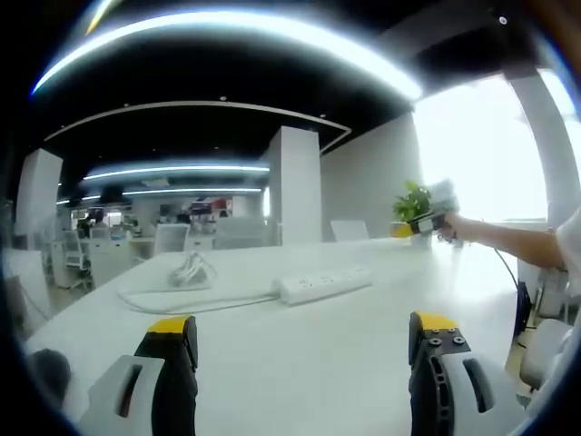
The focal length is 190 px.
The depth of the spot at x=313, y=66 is 165.3 centimeters.
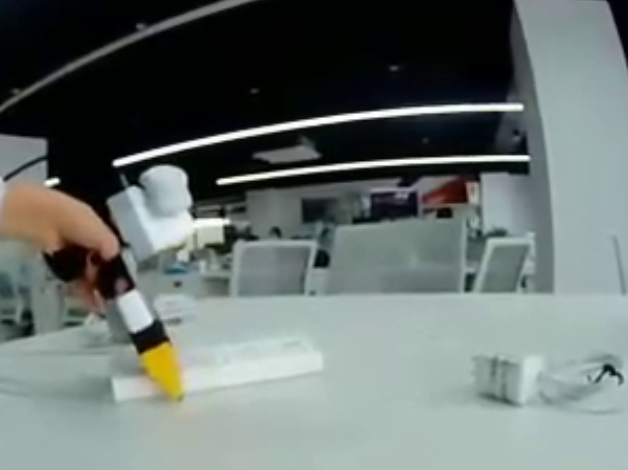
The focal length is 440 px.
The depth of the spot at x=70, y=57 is 315.5 centimeters.
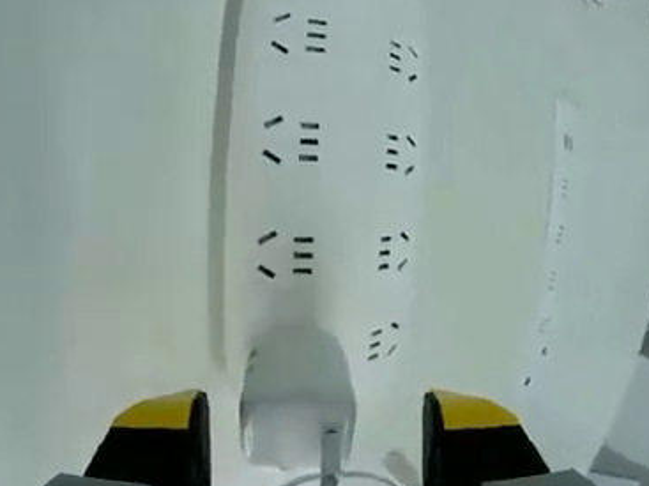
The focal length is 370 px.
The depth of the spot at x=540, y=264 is 28.9 centimeters.
